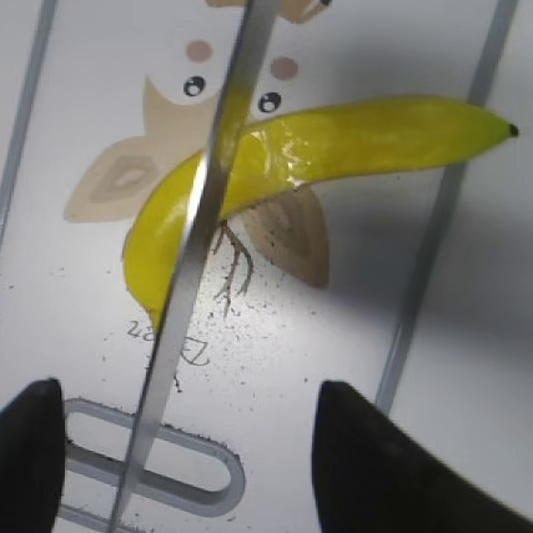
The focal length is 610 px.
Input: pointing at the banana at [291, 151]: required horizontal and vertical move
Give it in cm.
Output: Shift 4.6 cm right and 2.6 cm up.
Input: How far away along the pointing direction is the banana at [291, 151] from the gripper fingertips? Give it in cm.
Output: It's 16.3 cm.
